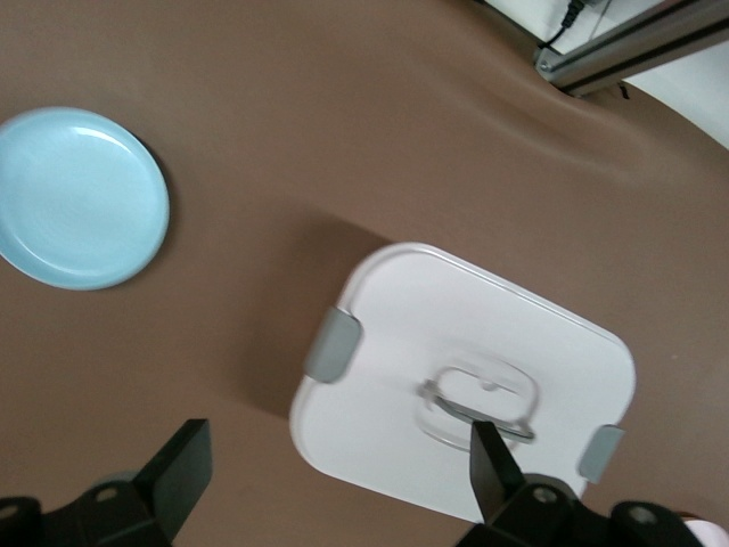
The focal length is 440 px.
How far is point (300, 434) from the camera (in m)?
0.404
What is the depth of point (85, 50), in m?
0.458
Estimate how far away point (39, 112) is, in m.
0.449
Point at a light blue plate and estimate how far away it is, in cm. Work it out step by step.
Location: (84, 199)
Edges: (84, 111), (84, 288)
Span in pixels = 288 - 111 = 177 px
True span: about 18.7 cm
Distance from the camera = focal length * true span / span in pixels = 440 * 18.7 / 177 = 46.5 cm
